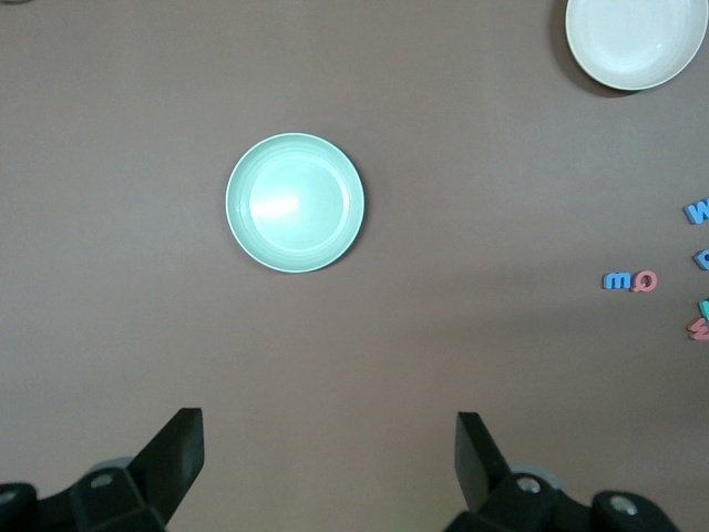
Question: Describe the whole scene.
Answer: A plain greyish-brown surface is seen from above, with a mint green plate left of centre and a white dish at the top right. Several small colourful letters lie along the right side, some cut off by the edge. Two black gripper fingers reach in from the bottom.

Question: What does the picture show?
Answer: It shows a mint green plate, a white dish and some colourful letters on a plain surface, with black gripper fingers at the bottom.

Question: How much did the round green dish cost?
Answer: I can't tell its price from the photo.

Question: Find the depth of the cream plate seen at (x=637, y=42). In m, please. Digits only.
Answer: 0.613

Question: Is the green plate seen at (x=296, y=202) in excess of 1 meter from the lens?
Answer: no

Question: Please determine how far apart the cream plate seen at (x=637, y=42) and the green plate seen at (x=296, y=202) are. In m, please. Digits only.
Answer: 0.544

